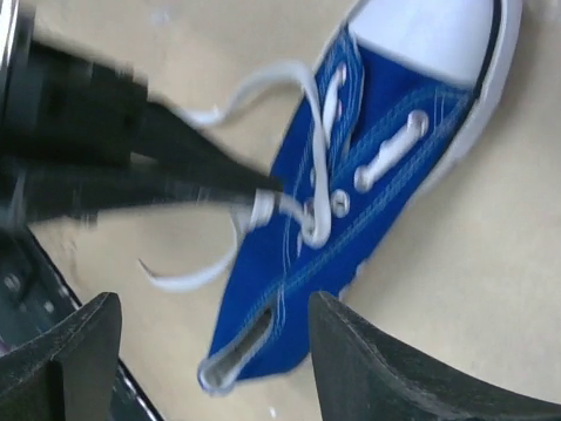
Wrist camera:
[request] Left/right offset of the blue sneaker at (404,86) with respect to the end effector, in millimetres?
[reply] 86 millimetres to the right.
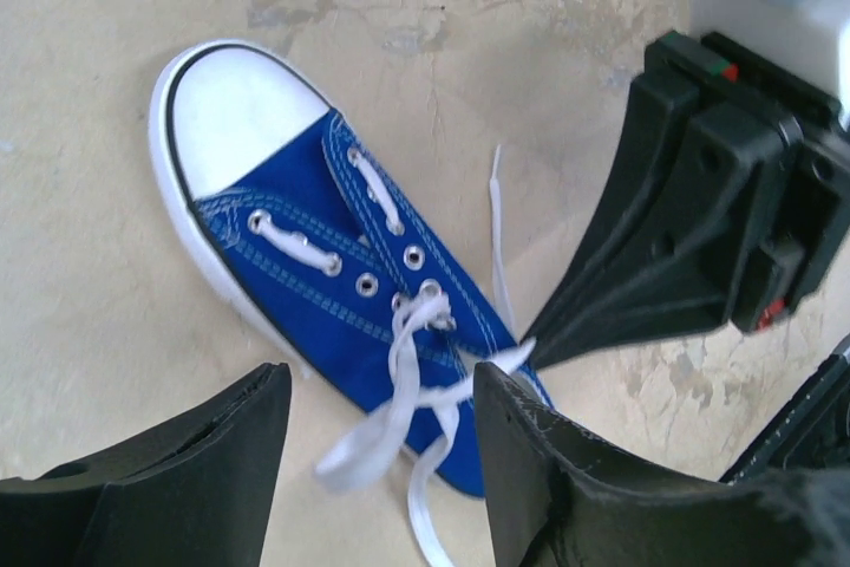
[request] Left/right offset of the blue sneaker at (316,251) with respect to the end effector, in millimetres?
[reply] 29 millimetres to the left.
